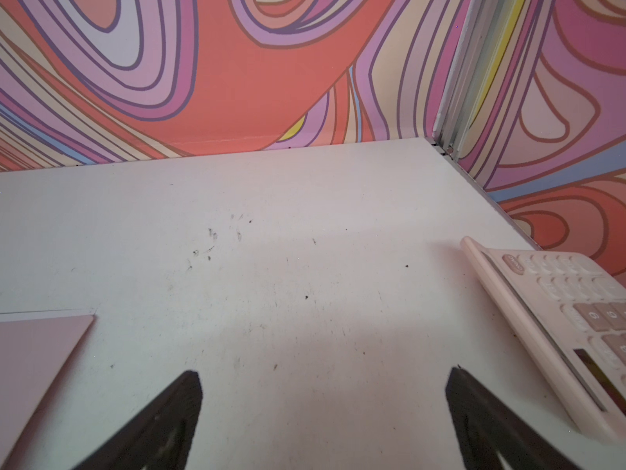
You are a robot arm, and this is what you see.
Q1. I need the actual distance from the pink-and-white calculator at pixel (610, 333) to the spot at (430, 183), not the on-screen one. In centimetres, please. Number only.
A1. 20.0

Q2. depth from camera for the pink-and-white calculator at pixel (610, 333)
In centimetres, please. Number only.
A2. 15.8

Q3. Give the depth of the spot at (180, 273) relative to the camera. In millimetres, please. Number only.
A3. 230

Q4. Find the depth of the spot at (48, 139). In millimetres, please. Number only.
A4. 369

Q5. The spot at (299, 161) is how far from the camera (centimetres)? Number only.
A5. 35.7

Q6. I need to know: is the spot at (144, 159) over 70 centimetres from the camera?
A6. No

